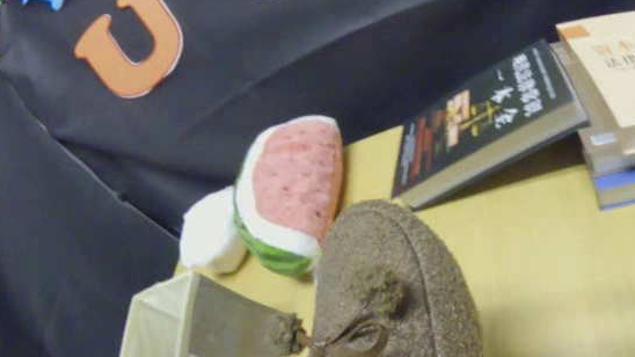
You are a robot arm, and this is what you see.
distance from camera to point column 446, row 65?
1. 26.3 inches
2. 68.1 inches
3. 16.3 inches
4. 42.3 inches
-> 1.
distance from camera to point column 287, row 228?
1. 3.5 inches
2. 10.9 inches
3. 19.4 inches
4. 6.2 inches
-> 3.
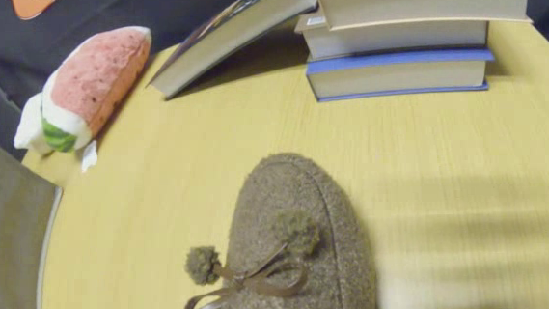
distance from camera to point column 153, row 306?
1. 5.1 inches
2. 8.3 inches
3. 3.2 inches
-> 2.
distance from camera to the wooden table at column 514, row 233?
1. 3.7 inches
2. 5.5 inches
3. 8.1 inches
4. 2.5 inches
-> 2.
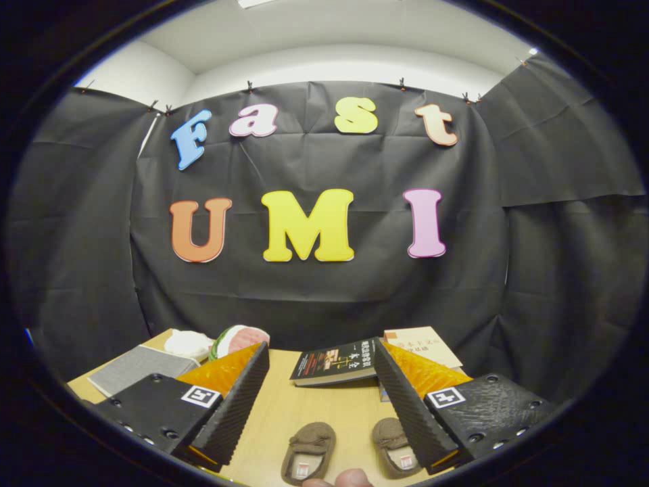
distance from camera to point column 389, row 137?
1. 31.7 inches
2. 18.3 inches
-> 1.
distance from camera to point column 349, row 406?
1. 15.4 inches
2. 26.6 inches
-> 1.
